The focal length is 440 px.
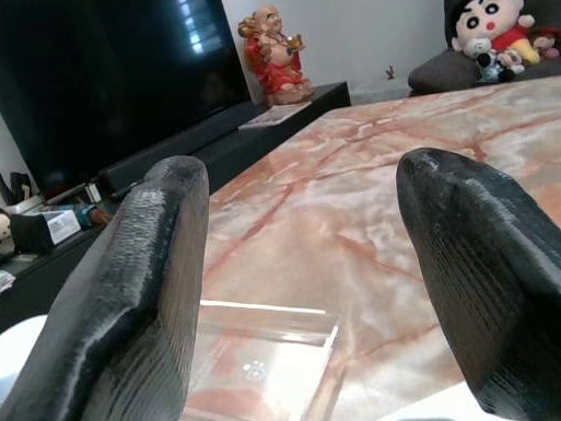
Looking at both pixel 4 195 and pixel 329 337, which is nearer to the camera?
pixel 329 337

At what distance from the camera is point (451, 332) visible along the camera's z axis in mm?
80

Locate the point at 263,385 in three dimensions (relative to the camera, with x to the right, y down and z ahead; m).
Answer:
(-0.010, 0.103, 0.259)

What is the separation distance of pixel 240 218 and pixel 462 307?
462 mm

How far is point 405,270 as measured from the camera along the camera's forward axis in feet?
1.102

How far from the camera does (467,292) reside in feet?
0.237

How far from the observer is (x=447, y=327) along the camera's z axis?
81mm

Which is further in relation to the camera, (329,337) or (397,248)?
(397,248)

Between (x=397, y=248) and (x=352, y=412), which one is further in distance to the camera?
(x=397, y=248)

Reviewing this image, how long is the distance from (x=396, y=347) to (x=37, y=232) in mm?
985

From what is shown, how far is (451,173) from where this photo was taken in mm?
80

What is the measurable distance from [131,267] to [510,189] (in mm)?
59

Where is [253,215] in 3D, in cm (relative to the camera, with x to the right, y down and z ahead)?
(-3.2, 0.7, 52.4)

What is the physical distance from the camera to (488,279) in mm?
66

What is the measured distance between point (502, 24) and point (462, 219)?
172.9cm

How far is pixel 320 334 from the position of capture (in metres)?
0.290

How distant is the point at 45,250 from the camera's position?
3.307 ft

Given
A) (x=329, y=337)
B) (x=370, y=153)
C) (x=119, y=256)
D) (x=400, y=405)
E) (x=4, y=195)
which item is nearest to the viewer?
(x=119, y=256)

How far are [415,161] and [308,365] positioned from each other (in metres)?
0.200

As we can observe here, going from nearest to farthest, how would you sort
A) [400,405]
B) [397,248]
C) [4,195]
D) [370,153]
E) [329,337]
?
[400,405], [329,337], [397,248], [370,153], [4,195]

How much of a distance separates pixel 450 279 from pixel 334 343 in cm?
21.2

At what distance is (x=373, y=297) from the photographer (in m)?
0.314

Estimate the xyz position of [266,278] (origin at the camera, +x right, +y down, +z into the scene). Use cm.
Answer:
(-1.2, 5.8, 37.9)
